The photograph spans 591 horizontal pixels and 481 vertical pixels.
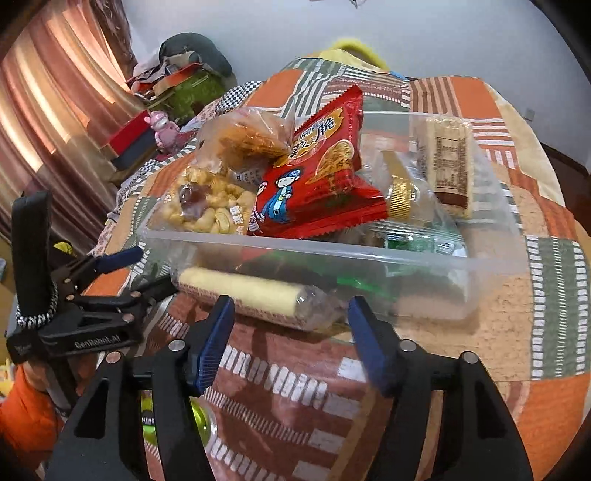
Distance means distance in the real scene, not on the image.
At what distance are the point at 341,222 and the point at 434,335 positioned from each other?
0.327ft

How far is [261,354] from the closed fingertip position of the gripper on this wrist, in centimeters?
4.1

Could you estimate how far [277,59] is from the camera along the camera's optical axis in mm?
1158

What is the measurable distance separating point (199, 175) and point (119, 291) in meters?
0.22

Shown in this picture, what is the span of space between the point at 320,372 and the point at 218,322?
0.238 ft

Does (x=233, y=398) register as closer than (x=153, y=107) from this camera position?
Yes

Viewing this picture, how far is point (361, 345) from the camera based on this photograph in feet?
0.28

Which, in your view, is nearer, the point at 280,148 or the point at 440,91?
the point at 280,148

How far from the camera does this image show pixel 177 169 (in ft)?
1.04

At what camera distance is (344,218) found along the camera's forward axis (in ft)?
0.33

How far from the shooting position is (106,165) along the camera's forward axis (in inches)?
46.04

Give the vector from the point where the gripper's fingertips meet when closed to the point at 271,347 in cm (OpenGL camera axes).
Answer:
(-1.2, -3.0, -1.0)

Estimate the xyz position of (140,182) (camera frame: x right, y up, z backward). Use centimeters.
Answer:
(-29.4, 12.5, -36.9)

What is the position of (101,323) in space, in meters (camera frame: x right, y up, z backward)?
(-0.114, -0.047, -0.098)

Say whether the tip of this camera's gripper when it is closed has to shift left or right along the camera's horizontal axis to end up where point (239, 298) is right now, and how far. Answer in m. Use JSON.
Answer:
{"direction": "left", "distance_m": 0.029}

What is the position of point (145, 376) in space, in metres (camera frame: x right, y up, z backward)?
(-0.049, -0.045, -0.057)

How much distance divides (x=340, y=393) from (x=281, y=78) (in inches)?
27.63

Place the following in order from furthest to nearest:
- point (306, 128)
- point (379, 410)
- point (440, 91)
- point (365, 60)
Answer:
point (365, 60)
point (440, 91)
point (306, 128)
point (379, 410)

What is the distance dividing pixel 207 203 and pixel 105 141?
5.814 ft

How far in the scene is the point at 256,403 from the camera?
0.12 metres

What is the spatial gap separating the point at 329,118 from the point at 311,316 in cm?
12.0

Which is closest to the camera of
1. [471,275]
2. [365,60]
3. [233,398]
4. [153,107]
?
[471,275]

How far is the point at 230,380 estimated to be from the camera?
0.434ft

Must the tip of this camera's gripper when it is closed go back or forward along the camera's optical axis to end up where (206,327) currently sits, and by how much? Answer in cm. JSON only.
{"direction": "back", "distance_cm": 4.3}

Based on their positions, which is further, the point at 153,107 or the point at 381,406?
the point at 153,107

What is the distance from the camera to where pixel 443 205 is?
128 mm

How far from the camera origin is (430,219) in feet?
0.36
